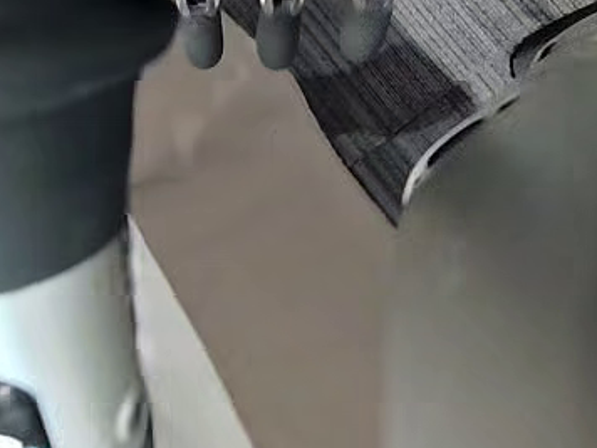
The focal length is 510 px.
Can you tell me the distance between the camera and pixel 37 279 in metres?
0.058

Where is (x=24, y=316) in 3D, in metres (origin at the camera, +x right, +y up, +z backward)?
(-0.033, -0.011, -0.059)

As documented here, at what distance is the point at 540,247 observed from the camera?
11.8 centimetres

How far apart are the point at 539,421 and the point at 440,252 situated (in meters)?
0.051

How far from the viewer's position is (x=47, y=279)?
0.192 feet

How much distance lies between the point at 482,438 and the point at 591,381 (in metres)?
0.024

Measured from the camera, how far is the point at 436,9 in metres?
0.580

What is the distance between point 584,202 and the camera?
11.7cm

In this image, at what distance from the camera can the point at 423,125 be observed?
603 millimetres

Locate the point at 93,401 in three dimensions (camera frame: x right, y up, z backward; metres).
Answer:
(-0.029, -0.025, -0.070)

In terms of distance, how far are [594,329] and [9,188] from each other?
99mm

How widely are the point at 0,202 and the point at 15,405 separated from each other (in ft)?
0.096

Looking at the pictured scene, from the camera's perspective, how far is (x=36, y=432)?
6.7 centimetres

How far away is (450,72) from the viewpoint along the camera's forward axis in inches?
23.13

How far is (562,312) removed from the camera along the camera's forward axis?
4.20 inches

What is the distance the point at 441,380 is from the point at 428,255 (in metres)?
0.036

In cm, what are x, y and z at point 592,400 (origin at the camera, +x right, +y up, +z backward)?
(4.9, -2.9, -9.4)
